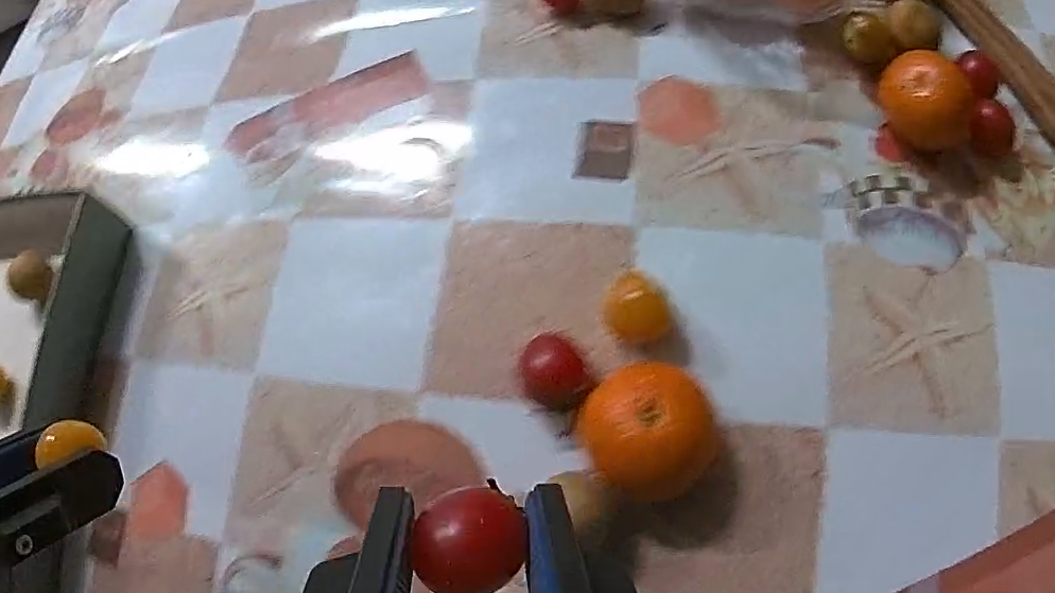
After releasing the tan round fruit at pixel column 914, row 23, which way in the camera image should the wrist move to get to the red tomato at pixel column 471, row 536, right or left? left
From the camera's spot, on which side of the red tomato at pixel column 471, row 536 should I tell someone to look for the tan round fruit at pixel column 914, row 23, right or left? right
